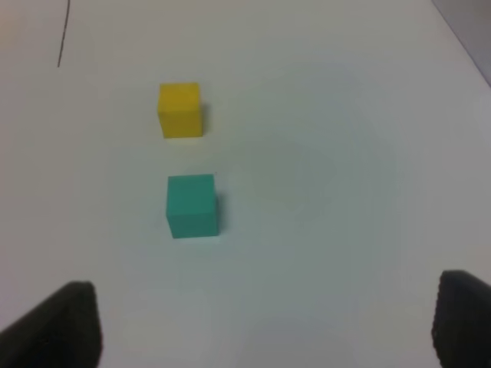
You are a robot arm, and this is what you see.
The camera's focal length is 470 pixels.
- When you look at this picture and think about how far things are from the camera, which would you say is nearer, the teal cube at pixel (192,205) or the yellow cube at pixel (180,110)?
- the teal cube
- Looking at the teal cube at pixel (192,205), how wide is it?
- roughly 4.0 cm
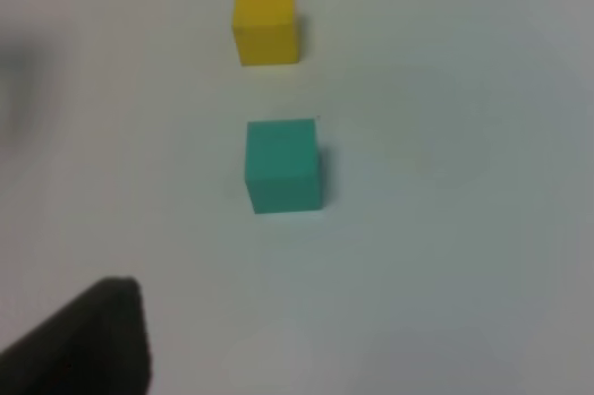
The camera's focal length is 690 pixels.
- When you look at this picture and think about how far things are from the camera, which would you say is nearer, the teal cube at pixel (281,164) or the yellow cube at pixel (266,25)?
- the teal cube
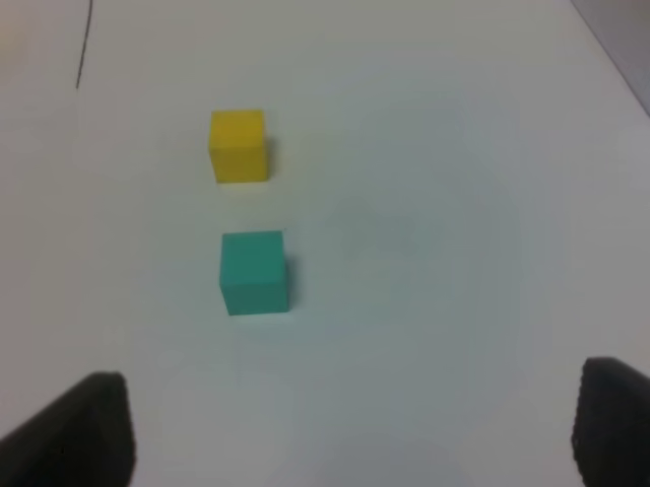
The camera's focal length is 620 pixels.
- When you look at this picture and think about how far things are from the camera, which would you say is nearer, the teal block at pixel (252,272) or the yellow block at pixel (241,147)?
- the teal block
